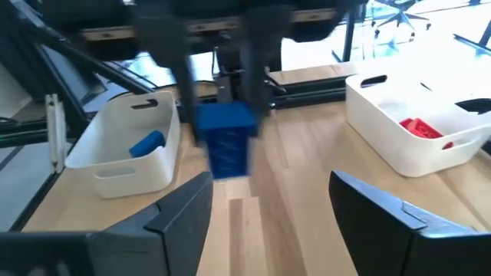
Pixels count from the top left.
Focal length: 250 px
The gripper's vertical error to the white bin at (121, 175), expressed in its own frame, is 5 inches down.
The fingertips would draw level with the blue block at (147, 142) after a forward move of 13 inches.
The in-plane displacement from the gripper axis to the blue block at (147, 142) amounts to 8 inches left and 4 inches down.
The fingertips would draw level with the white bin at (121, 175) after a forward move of 9 inches.
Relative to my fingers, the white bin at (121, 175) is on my left.
